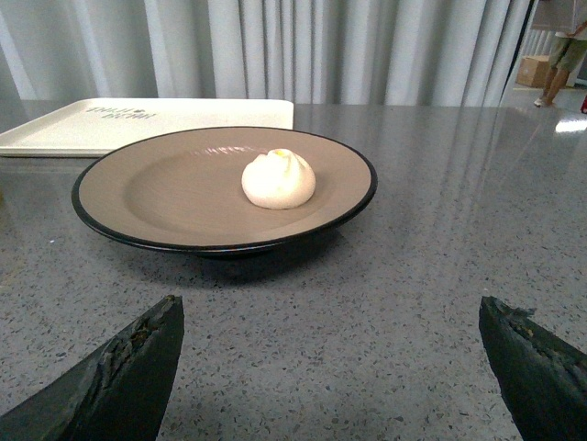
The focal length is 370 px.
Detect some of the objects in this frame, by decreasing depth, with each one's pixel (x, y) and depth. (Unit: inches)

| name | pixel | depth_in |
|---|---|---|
| white curtain | [445, 52] | 26.1 |
| cream tray | [95, 127] | 21.5 |
| brown plate | [180, 191] | 12.0 |

